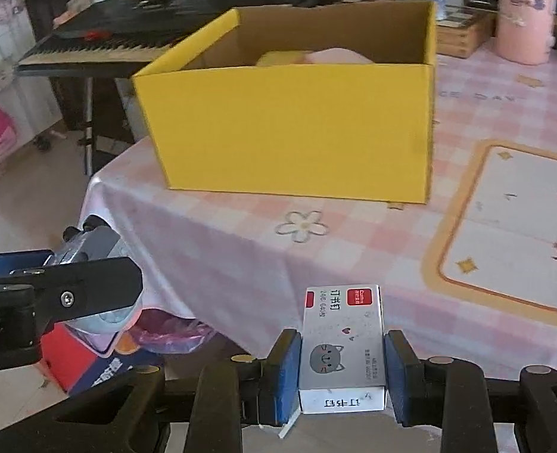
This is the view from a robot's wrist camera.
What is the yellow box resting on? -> It is on a table covered with a pink and white checked tablecloth.
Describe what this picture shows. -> A black gripper holds a small white item with a grey cat face and red patches on it, in front of a table with a pink checked cloth and an open yellow box on top.
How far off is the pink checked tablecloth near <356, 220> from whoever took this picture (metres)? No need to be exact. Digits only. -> 0.34
